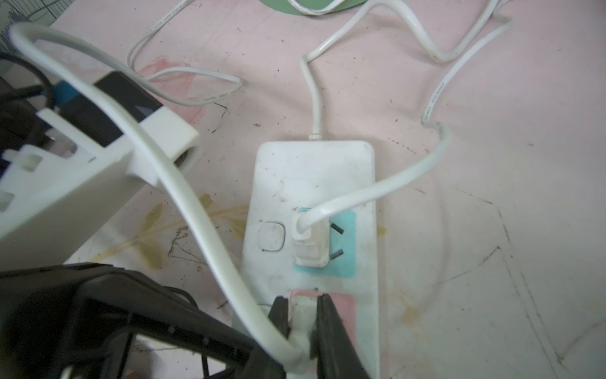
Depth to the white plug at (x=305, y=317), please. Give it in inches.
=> 3.1 inches
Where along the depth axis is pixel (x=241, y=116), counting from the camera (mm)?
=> 196 millimetres
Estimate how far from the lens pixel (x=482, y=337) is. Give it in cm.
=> 12.2 centimetres
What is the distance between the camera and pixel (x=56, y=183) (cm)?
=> 7.8 centimetres
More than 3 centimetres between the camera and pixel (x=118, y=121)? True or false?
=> True
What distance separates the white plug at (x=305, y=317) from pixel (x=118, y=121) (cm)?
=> 10.0 centimetres
